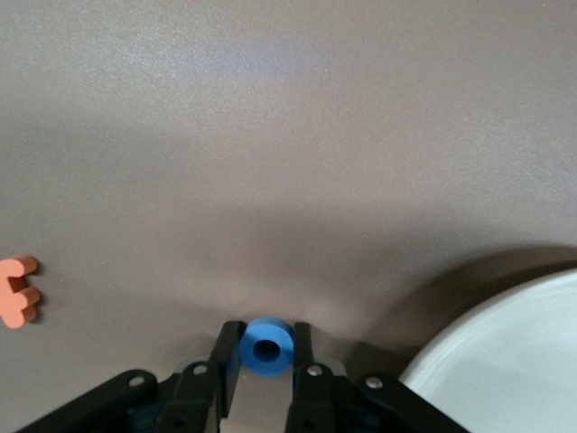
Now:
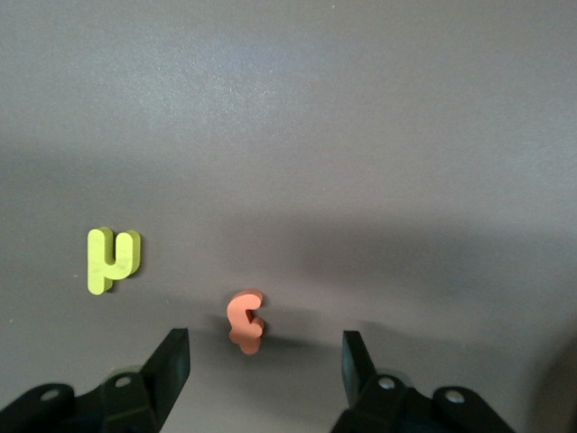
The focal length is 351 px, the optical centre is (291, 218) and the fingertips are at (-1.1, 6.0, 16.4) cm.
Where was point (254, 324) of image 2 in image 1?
[19, 294]
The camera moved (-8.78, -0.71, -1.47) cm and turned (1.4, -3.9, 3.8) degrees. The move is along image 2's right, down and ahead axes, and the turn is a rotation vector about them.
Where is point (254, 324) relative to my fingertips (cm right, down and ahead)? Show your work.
Match in image 1: (19, 294)
Lens distortion: small
Corrected for the turn = (19, 294) rotated by (-1.4, 3.9, -3.8) degrees = (59, 316)
Disparity in x = 59 - 254 = -195 px
Pixels from centre = 59 - 291 = -232 px
Depth = (focal length * move right - pixels from centre * move ahead) / disparity = (351 * (-8.78) - (-232) * (-1.47)) / (-195) = (-3081.78 - 341.04) / (-195) = -3422.82 / (-195) = 17.6 cm
Right of the camera = (x - centre x) * depth / focal length = (254 - 291) * 17.6 / 351 = -1.9 cm
Down from the camera = (y - centre y) * depth / focal length = (324 - 218) * 17.6 / 351 = 5.3 cm
From the fingertips = (right, down, depth) - fingertips = (-1.9, 5.3, 17.6) - (-1.1, 6.0, 16.4) = (-0.8, -0.7, 1.2) cm
Between the fingers? maybe
